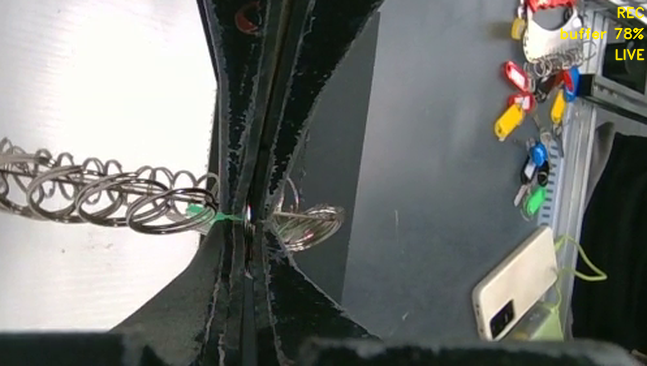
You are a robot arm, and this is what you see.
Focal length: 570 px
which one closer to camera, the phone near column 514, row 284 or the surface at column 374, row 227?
The surface at column 374, row 227
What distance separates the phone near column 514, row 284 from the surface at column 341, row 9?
26.0 inches
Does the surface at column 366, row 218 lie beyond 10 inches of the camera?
Yes
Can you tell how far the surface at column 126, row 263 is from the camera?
14.7 inches
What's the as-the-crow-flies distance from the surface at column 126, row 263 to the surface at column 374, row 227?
9.6 inches
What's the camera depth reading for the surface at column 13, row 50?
12.2 inches
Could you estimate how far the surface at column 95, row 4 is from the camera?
13.3 inches
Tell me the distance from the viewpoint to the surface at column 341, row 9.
3.7 inches
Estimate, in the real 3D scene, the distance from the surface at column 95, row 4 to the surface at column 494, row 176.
18.8 inches
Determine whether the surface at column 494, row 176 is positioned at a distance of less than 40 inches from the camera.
Yes
